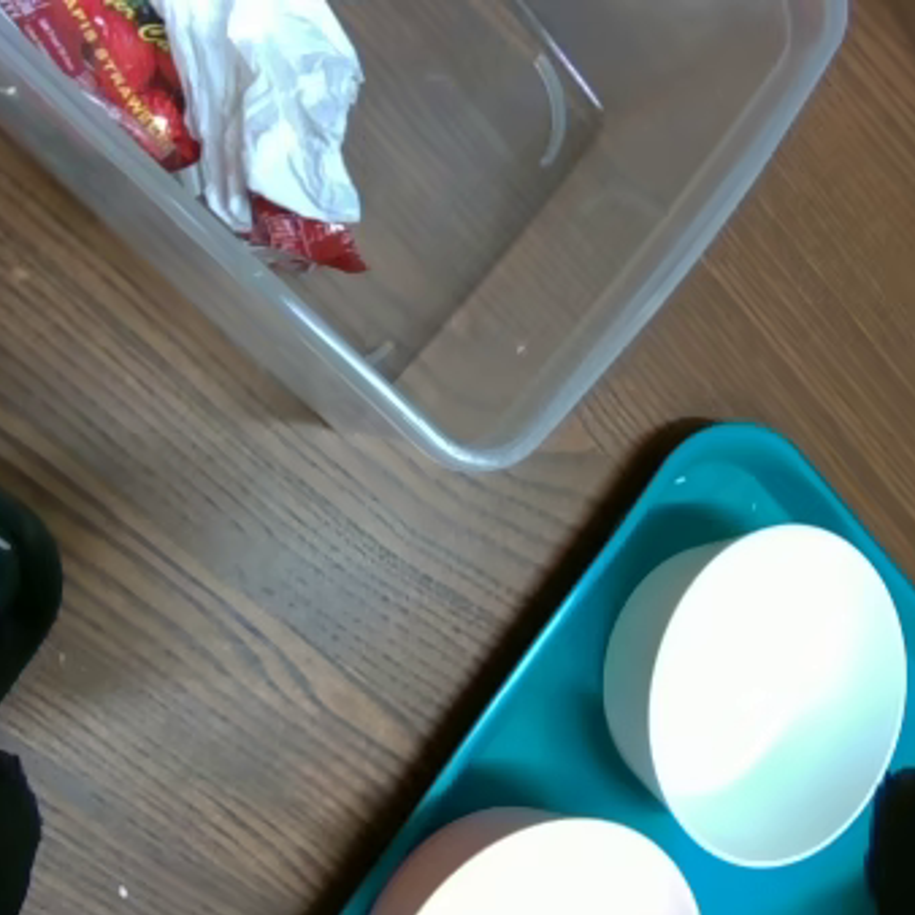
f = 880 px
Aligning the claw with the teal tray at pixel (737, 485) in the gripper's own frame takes 113 millimeters right and 81 millimeters down.
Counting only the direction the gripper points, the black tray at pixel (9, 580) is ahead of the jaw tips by 134 millimeters.
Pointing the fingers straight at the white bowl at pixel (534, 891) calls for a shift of 26 millimeters right and 164 millimeters down.
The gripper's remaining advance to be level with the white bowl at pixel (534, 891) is 122 millimeters.
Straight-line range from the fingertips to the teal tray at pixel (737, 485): 283 millimeters.
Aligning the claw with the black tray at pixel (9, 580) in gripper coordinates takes 122 millimeters left and 56 millimeters down.
